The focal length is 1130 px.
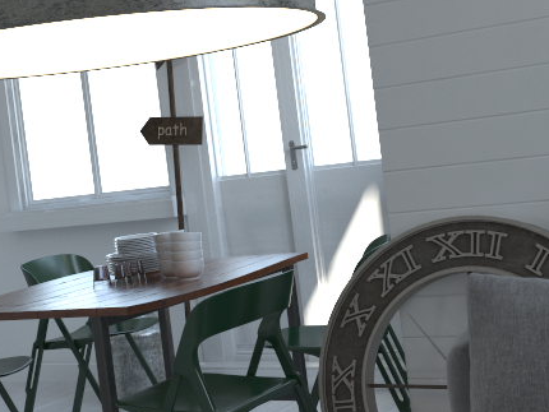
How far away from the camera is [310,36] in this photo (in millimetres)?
6792

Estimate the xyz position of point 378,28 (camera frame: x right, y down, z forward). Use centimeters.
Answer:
(36, -62, 402)

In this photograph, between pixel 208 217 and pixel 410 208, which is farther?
pixel 208 217

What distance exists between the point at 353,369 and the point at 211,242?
3226 millimetres

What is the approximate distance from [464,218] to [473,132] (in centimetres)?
30

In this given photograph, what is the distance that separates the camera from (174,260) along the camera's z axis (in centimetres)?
487

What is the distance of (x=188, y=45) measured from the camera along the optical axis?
1663 mm

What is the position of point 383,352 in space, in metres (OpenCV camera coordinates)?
(0.45, 0.61, 4.81)

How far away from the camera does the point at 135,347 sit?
6406mm

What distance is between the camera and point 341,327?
4.09 metres

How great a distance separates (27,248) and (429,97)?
461 centimetres

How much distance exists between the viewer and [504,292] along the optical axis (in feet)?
11.0

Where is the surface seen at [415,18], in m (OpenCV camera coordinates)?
(0.48, -0.65, 3.95)

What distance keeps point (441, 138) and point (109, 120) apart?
398cm

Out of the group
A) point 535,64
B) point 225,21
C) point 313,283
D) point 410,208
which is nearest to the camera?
point 225,21

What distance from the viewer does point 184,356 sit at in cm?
384

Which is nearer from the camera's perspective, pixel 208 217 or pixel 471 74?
pixel 471 74

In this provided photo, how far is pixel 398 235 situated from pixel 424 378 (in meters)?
0.52

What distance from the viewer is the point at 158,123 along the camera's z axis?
7034 mm

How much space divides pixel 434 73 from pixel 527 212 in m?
0.56

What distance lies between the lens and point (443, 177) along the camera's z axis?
3.97m

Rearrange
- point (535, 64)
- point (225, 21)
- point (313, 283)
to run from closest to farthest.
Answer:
point (225, 21) < point (535, 64) < point (313, 283)

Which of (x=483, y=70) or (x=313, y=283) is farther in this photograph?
(x=313, y=283)
